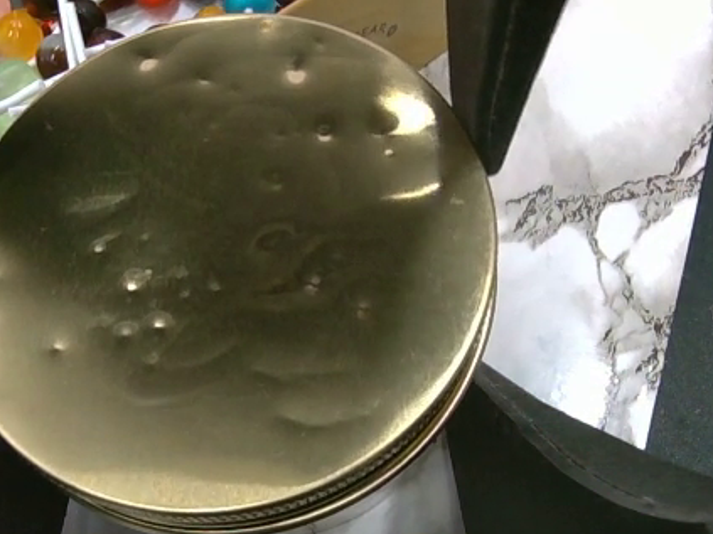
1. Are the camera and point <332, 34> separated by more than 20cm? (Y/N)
N
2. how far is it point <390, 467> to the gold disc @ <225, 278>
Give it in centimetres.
3.4
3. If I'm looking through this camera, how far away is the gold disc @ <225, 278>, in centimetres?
9.2
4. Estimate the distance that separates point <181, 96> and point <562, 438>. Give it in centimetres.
7.8
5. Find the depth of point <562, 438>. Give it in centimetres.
9.5
